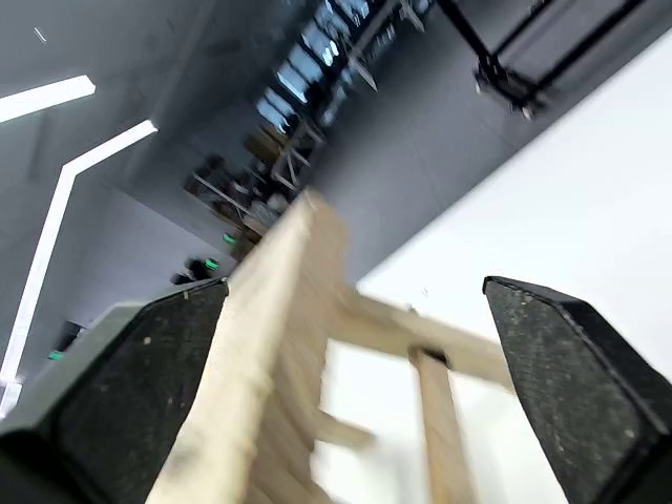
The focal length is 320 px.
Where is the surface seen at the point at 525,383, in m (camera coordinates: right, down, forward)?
(0.045, 0.029, 0.080)

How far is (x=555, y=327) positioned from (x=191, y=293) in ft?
0.280

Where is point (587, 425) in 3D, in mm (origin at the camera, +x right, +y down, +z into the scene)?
(46, 30, 60)

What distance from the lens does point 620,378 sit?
5.4 cm

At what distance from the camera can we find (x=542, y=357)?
0.237ft

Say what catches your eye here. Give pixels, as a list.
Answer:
- leg [447,421]

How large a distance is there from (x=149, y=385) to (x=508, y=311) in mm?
88

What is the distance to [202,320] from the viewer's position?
0.288 feet

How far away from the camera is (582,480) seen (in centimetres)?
6.2

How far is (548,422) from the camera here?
7.1 centimetres

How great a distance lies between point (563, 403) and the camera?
0.066 metres

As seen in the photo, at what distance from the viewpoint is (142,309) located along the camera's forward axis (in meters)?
0.067

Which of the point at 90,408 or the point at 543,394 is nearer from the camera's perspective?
the point at 90,408

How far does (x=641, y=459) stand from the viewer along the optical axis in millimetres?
49

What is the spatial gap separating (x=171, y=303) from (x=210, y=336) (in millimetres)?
21
